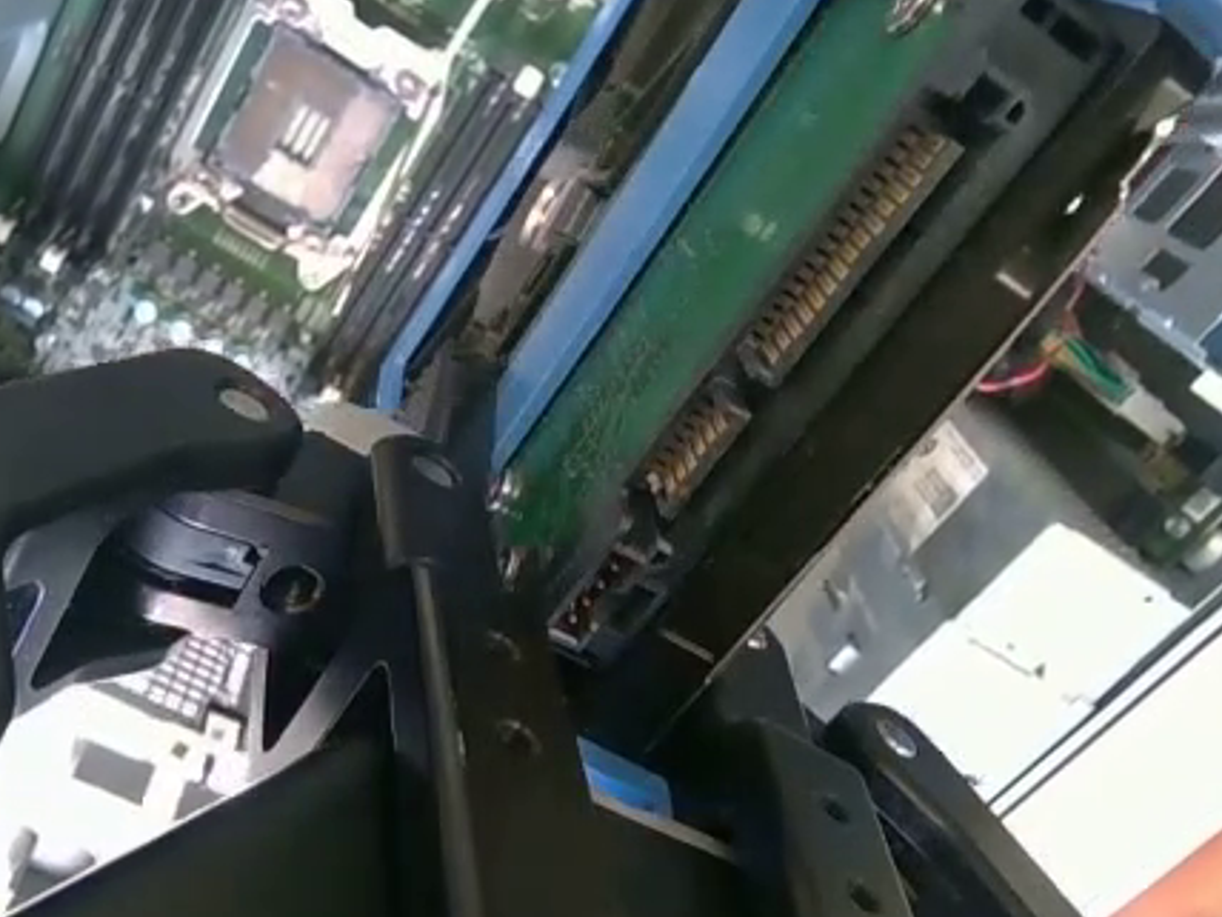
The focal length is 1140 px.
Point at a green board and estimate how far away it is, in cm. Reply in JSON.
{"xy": [783, 172], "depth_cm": 11.1}
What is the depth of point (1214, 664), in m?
0.358
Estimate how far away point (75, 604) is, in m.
0.101
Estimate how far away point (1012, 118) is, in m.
0.094
